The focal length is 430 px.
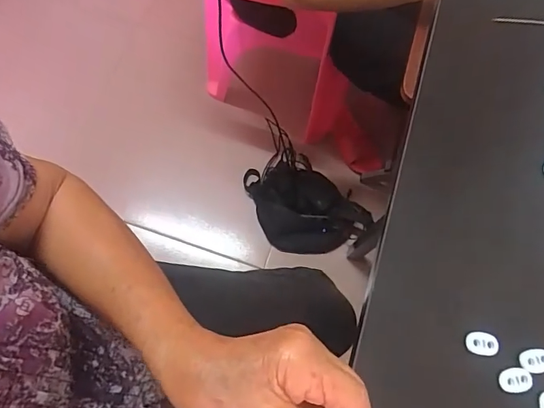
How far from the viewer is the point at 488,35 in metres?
0.426

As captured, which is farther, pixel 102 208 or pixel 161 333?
pixel 102 208

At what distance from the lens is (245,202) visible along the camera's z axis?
3.849 feet

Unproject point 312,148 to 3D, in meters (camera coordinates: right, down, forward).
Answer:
(0.111, -0.156, 1.185)

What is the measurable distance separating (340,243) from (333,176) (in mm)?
217

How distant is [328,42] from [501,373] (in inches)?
29.00

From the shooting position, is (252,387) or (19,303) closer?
(252,387)

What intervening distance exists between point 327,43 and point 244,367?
2.612 ft

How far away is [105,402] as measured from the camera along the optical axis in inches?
12.22

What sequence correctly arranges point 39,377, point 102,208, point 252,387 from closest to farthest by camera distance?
point 252,387
point 39,377
point 102,208

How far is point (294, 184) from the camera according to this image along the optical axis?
1.117m

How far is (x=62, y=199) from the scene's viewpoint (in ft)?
1.063

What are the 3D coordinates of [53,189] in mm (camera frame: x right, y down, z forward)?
(-168, -11, 325)

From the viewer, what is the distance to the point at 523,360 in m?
0.312

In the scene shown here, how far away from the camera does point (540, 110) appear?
392 millimetres

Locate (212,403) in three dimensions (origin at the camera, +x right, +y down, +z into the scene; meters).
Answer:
(-0.031, 0.103, 0.224)

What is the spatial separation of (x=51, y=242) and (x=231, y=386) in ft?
0.577

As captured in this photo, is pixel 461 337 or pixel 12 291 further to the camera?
pixel 461 337

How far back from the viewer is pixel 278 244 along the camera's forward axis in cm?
109.7

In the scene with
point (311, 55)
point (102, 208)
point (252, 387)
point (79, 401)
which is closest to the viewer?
point (252, 387)

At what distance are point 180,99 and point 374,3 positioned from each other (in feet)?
4.507

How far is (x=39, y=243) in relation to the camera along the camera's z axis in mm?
309

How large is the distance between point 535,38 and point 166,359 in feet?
1.453
